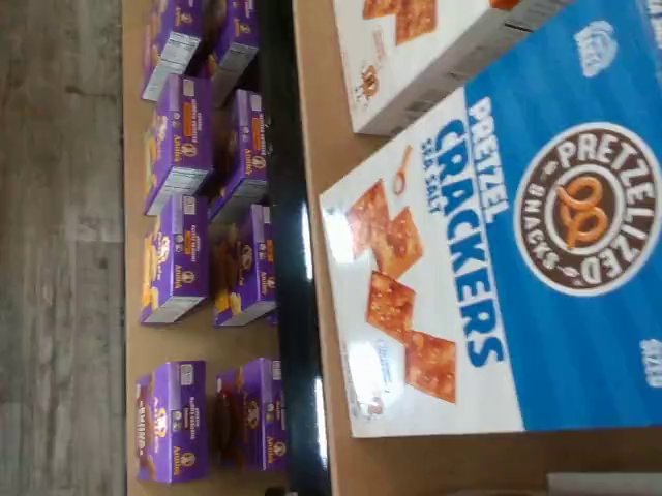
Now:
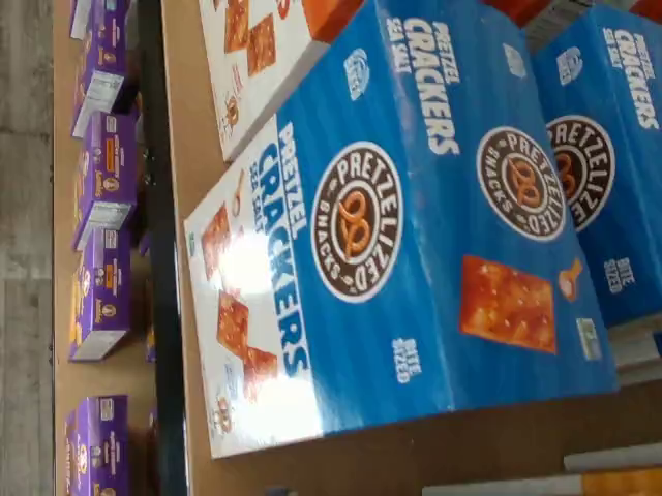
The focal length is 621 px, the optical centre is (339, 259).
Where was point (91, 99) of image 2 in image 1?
[165, 61]
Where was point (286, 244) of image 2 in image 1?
[475, 228]
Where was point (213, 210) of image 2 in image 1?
[364, 186]
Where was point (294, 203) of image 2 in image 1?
[489, 184]
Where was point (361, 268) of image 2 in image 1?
[592, 259]
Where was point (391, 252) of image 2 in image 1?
[642, 245]
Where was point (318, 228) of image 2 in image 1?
[525, 214]
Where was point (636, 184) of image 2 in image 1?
out of view
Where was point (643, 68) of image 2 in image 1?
out of view
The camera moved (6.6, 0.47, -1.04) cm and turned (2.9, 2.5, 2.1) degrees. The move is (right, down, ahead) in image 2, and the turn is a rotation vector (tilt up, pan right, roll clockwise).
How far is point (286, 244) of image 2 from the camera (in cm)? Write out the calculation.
Same point in image 1: (475, 228)
Lens distortion: small
Without the rotation = (475, 228) rotated by (-2.9, -2.5, -2.1) degrees = (446, 255)
Parallax in x = 446 - 286 = 160 px
Pixels from centre = 446 - 339 = 107 px
Depth = (focal length * move right - pixels from centre * move ahead) / parallax = (621 * 6.6 - 107 * (-1.04)) / 160 = (4098.6 - (-111.28)) / 160 = 4209.88 / 160 = 26.3 cm
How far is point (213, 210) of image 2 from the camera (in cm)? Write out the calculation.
Same point in image 1: (364, 186)
Lens distortion: small
Without the rotation = (364, 186) rotated by (-2.9, -2.5, -2.1) degrees = (335, 217)
Parallax in x = 335 - 213 = 122 px
Pixels from centre = 335 - 339 = -4 px
Depth = (focal length * move right - pixels from centre * move ahead) / parallax = (621 * 6.6 - (-4) * (-1.04)) / 122 = (4098.6 - 4.16) / 122 = 4094.44 / 122 = 33.6 cm
